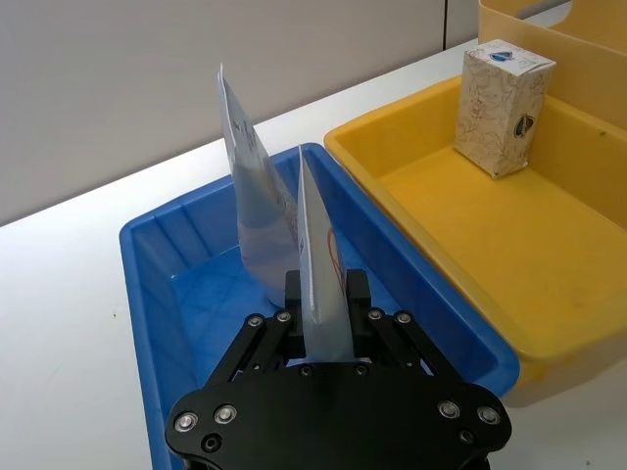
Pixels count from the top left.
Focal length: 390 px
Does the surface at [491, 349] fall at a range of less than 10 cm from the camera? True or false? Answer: false
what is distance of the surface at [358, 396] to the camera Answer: 11.0 cm
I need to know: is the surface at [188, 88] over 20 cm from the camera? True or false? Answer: true
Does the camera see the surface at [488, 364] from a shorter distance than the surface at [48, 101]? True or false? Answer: true
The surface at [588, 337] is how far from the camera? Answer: 18.6 cm
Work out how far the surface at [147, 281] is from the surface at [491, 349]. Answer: 22.7 cm
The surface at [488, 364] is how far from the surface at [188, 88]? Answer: 41.8 cm
